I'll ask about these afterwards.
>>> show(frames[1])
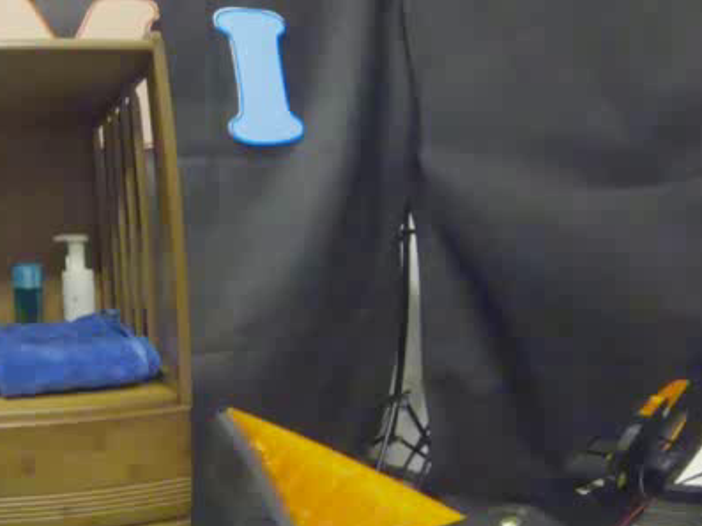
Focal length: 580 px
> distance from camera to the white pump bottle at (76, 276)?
71.5 cm
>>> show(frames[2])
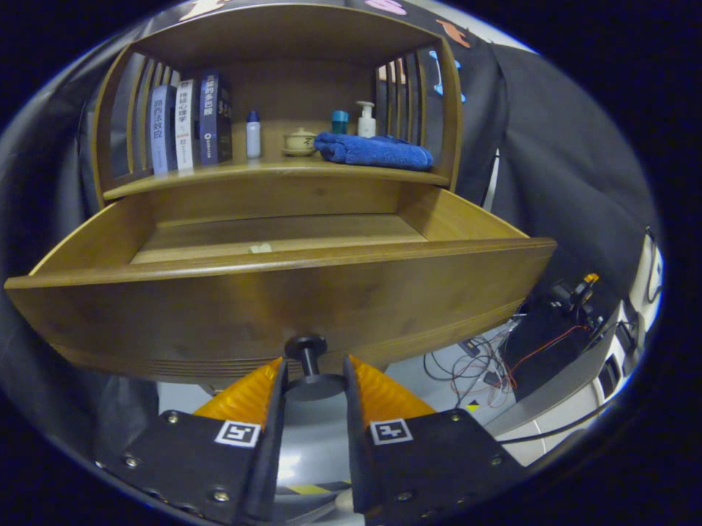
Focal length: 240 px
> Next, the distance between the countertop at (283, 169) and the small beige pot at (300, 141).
26.5 cm
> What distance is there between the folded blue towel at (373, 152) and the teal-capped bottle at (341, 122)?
24.5 cm
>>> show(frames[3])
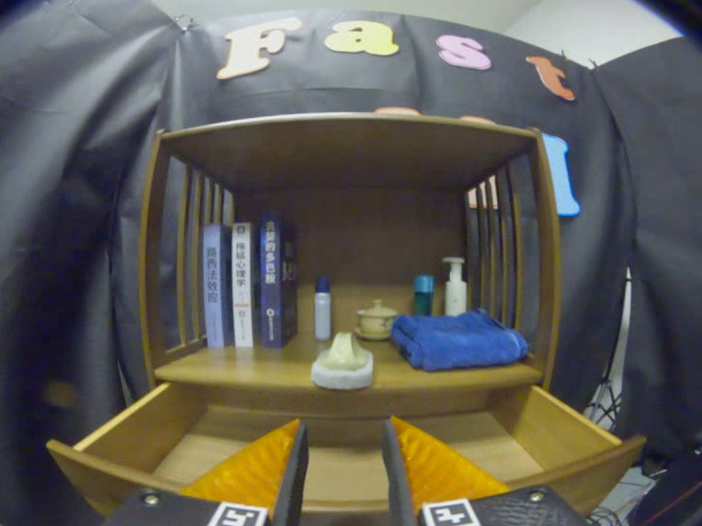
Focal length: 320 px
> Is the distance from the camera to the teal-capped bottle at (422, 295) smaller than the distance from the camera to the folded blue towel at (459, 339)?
no
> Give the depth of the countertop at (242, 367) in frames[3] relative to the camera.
42.6 cm
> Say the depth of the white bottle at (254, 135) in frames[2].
44.1 cm
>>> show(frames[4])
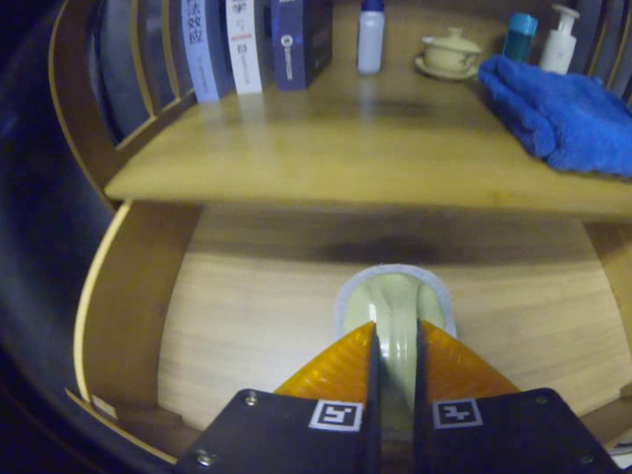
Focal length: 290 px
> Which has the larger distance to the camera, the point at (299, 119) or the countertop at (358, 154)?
the point at (299, 119)
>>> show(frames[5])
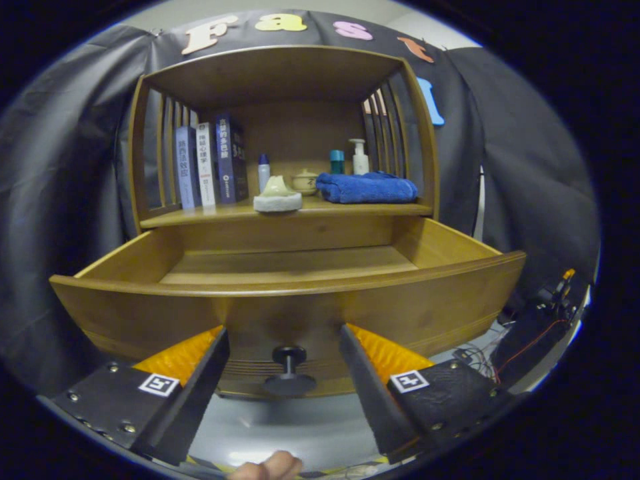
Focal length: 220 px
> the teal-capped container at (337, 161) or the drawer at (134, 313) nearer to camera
the drawer
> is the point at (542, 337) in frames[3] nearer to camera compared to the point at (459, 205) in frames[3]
yes
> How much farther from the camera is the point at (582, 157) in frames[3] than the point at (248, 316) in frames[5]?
71.7 cm
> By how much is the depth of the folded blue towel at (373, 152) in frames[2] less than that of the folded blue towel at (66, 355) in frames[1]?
17.2 cm
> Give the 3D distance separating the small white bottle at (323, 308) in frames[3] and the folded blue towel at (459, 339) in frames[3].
30.1 cm
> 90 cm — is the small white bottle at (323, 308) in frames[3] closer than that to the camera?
yes
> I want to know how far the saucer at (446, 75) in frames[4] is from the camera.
28.3 cm
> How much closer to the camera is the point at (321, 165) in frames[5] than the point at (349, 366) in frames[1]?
57.1 cm
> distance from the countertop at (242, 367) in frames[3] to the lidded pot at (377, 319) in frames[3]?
28.4 cm
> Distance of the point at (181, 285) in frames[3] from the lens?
47.7 cm
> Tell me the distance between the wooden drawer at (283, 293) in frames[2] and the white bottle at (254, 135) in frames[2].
51.1 cm
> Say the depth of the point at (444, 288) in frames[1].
132.7 cm
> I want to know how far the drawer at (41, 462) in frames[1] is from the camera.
43.7 cm
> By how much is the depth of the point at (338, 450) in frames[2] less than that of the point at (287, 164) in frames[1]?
55.2 cm
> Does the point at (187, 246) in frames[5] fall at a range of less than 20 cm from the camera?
no
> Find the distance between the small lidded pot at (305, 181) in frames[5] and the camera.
56.1 cm
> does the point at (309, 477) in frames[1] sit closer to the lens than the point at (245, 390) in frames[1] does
yes
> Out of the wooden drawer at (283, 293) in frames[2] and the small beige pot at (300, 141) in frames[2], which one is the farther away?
the small beige pot
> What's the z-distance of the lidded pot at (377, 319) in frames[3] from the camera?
61.1 cm
